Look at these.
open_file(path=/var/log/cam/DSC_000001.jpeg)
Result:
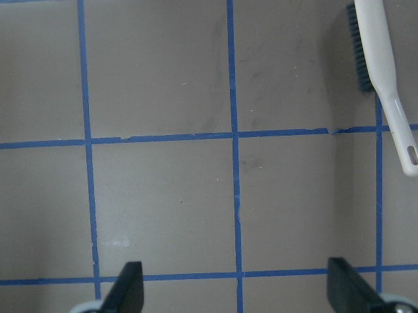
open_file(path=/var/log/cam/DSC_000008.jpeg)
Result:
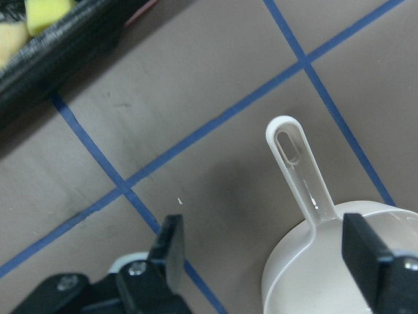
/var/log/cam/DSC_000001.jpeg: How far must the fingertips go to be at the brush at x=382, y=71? ~41.0 centimetres
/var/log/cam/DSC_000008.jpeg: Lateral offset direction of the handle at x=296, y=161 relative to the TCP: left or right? right
